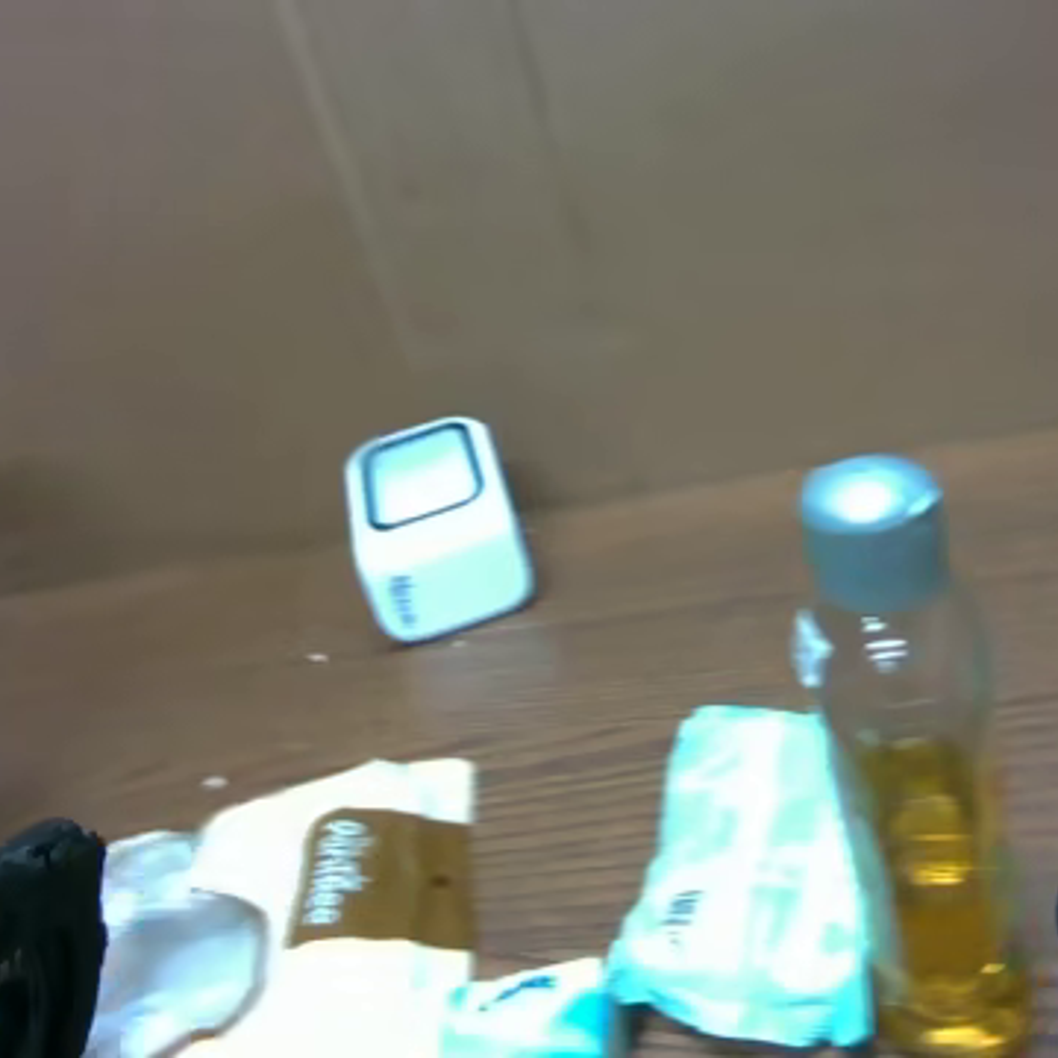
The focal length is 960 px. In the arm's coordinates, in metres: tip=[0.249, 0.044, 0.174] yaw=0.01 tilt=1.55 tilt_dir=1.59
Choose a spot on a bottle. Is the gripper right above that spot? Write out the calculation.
Bottle: at (894, 765)
Spot straight below the gripper: below the picture
Offset right in the picture: about 0.044 m
Offset up in the picture: about 0.101 m
Picture right, in the arm's axes = (cos(yaw), sin(yaw)) = (cos(0.01), sin(0.01)) = (1.000, 0.010)
Picture up, in the arm's axes = (-sin(yaw), cos(yaw)) = (-0.010, 1.000)
Move = offset right * picture right + offset up * picture up = 0.044 * (1.000, 0.010) + 0.101 * (-0.010, 1.000) = (0.043, 0.101) m
Goal = tip + move = (0.249, 0.044) + (0.043, 0.101) = (0.292, 0.145) m
Length of the move = sqrt(0.043^2 + 0.101^2) = 0.110 m
Lined up (within 0.02 m)? 0.110 >= 0.02, so no
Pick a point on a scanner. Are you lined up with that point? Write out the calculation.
Scanner: at (436, 530)
Spot straight below the gripper: below the picture
Offset right in the picture: about -0.137 m
Offset up in the picture: about 0.406 m
Picture right, in the arm's axes = (cos(yaw), sin(yaw)) = (cos(0.01), sin(0.01)) = (1.000, 0.010)
Picture up, in the arm's axes = (-sin(yaw), cos(yaw)) = (-0.010, 1.000)
Move = offset right * picture right + offset up * picture up = -0.137 * (1.000, 0.010) + 0.406 * (-0.010, 1.000) = (-0.141, 0.405) m
Goal = tip + move = (0.249, 0.044) + (-0.141, 0.405) = (0.108, 0.449) m
Length of the move = sqrt((-0.141)^2 + 0.405^2) = 0.429 m
Lined up (within 0.02 m)? 0.429 >= 0.02, so no
